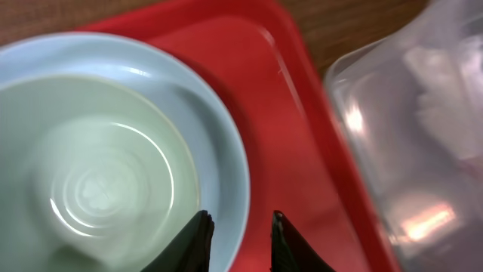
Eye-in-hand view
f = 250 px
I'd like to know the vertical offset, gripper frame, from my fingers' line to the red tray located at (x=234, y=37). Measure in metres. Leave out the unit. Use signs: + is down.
-0.059

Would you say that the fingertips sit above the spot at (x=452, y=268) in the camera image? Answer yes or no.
Yes.

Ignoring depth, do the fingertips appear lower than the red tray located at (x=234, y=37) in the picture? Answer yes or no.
Yes.

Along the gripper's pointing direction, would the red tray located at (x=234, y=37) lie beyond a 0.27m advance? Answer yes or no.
No.

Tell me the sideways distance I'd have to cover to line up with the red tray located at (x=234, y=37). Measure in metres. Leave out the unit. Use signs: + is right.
-0.005

